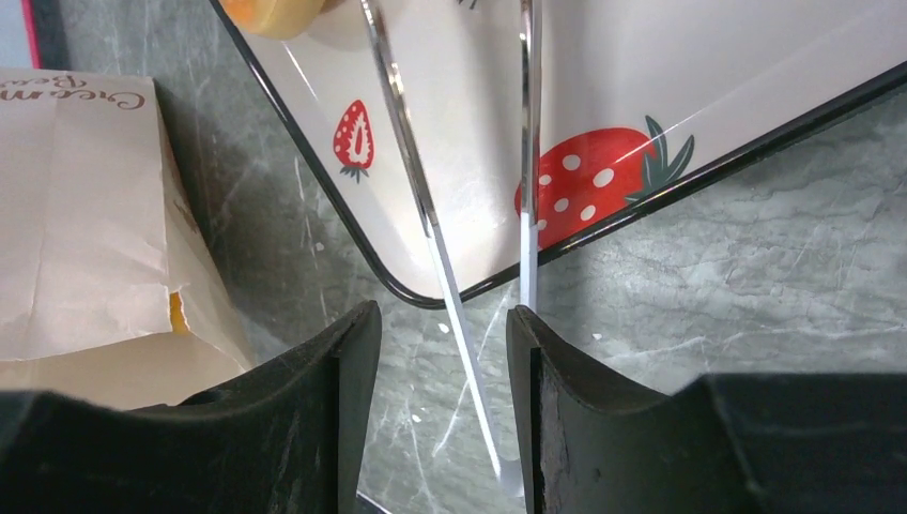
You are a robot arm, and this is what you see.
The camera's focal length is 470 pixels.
1. Should a person facing the camera turn left to look at the rough tan bun at (x=285, y=24)?
Options: no | yes
no
2. To measure how far the rough tan bun at (x=285, y=24) is from the gripper, holding the tape's zero end at the gripper, which way would the tape run as seen from the camera, left or right?
Options: left | right
left
